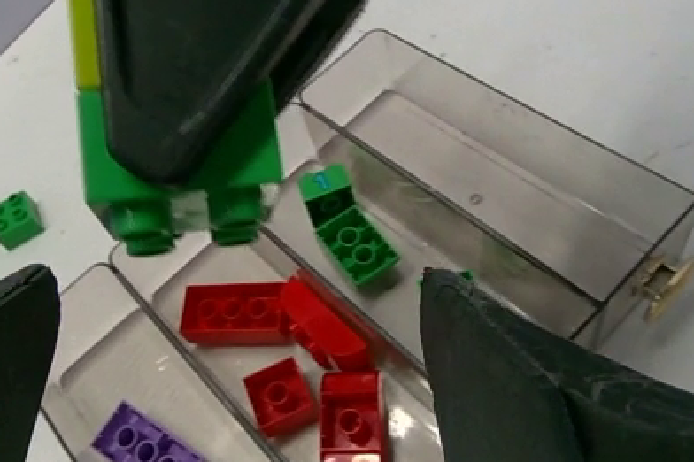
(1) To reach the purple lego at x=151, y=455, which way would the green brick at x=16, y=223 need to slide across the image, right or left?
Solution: Right.
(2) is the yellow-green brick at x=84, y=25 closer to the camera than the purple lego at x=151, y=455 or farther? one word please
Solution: Closer.
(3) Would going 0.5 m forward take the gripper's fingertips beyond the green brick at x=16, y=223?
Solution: Yep.
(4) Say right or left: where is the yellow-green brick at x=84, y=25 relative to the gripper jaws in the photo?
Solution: Left.
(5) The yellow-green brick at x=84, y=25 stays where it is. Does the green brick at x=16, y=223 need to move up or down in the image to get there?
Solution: Up.
